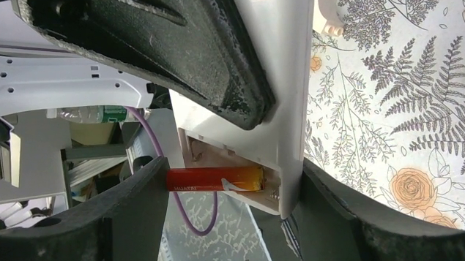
The floral-print table cover located at 422,134 closer than 20 inches to the fingertips?
yes
